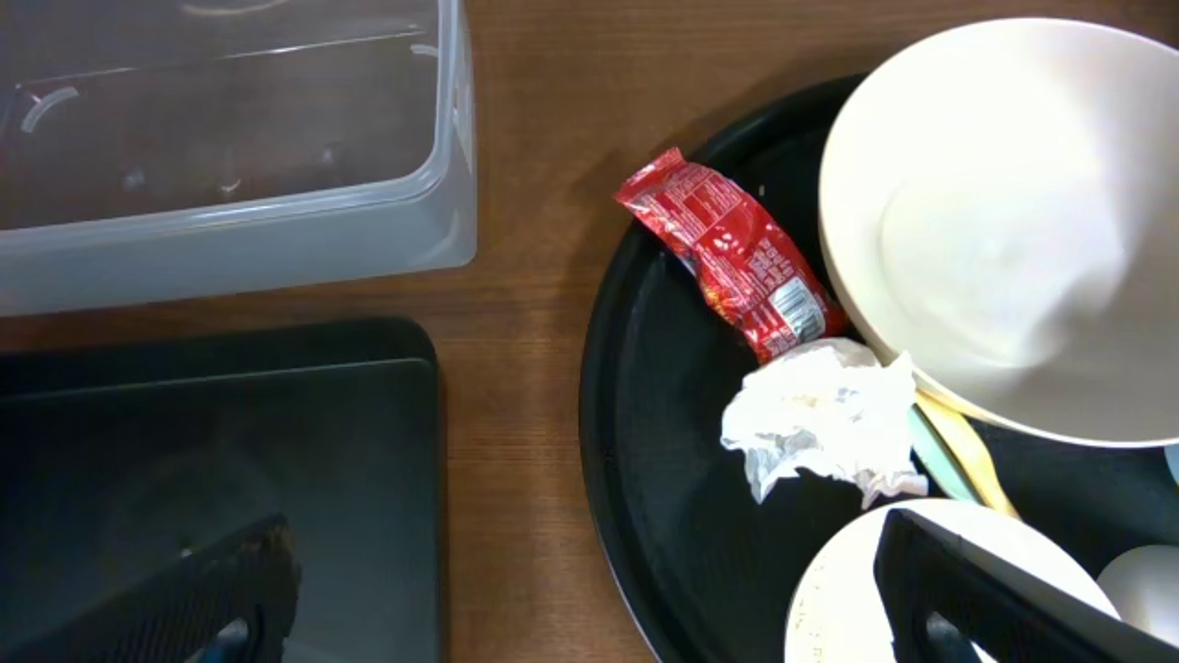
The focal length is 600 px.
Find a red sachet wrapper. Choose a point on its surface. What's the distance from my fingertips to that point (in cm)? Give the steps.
Where the fingertips would meet: at (585, 543), depth ≈ 9.5 cm
Red sachet wrapper: at (706, 218), depth ≈ 28.0 cm
Forward = object depth − fingertip depth = 28.0 − 9.5 = 18.5 cm
Right of the fingertips ≈ 5.4 cm
Down from the fingertips ≈ -8.7 cm
Straight-line distance = √(forward² + right² + down²) = √(18.5² + 5.4² + (-8.7)²) = 21.1 cm
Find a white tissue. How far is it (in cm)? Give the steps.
Location: (817, 413)
Edge pixels: (721, 439), (907, 415)
Span in the image = √((907 − 721)² + (439 − 415)²) = 188 px
Actual span ≈ 7.8 cm
Depth = focal length × actual span ÷ span in the image = 600 × 7.8 ÷ 188 = 24.9 cm
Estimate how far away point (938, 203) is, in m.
0.309
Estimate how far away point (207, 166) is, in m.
0.350
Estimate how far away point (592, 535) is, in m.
0.272
